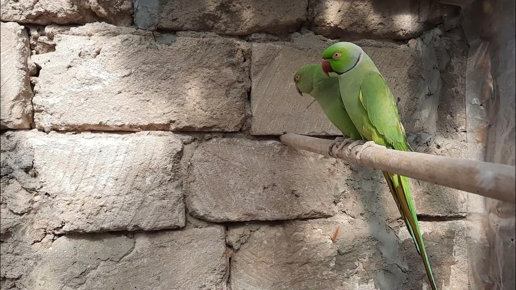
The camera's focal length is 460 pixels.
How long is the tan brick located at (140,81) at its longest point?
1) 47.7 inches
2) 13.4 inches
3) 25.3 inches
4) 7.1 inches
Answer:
2
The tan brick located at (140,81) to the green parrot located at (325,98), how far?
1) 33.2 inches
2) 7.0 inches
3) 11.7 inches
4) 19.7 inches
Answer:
3
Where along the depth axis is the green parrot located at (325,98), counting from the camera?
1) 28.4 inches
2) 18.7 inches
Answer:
1
